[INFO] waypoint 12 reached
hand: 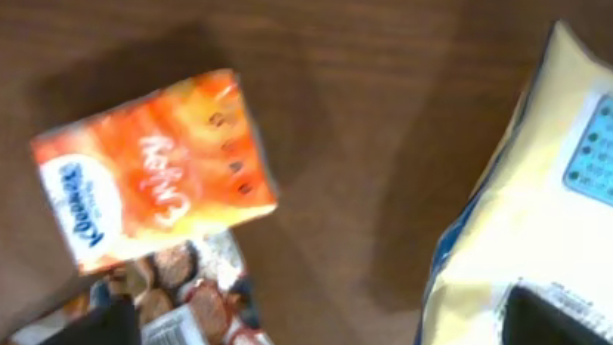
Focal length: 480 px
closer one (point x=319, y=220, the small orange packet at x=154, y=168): the small orange packet at x=154, y=168
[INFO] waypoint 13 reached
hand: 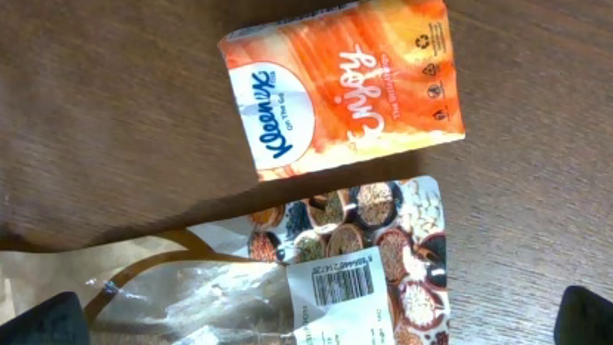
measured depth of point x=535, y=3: 6.7 inches
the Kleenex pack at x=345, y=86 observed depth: 6.2 inches
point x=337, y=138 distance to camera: 6.3 inches
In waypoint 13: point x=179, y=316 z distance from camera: 8.1 inches
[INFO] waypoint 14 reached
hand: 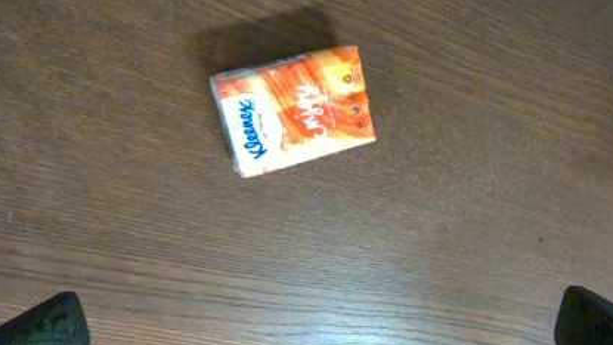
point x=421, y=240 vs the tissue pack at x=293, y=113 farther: point x=421, y=240
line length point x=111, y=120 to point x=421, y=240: 7.7 inches
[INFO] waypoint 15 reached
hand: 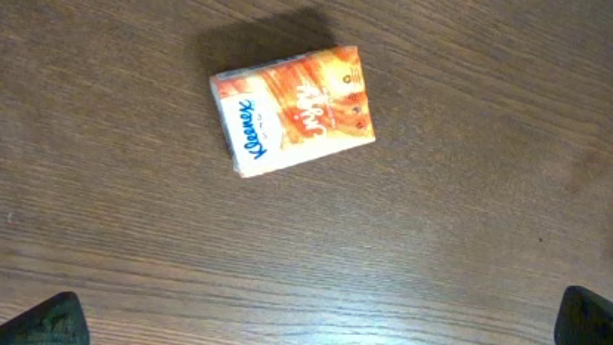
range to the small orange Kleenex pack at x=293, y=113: 9.5 inches
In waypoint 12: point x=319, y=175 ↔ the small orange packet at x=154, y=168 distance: 2.5 inches
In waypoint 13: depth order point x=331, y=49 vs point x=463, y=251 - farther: point x=463, y=251
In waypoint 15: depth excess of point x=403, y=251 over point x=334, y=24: 1.6 inches
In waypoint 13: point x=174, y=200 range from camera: 8.1 inches
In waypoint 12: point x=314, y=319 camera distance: 8.1 inches
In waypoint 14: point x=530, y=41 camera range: 11.6 inches
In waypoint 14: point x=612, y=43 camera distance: 12.2 inches
